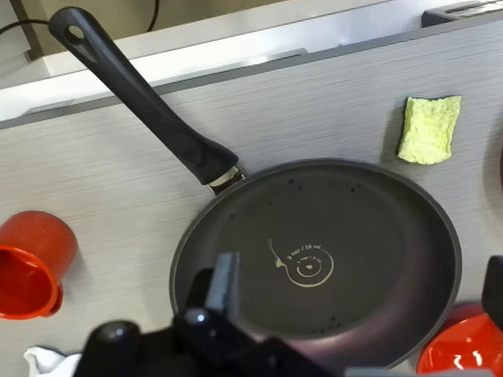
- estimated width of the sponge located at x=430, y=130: 51 mm.
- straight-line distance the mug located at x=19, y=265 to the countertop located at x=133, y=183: 160 mm.
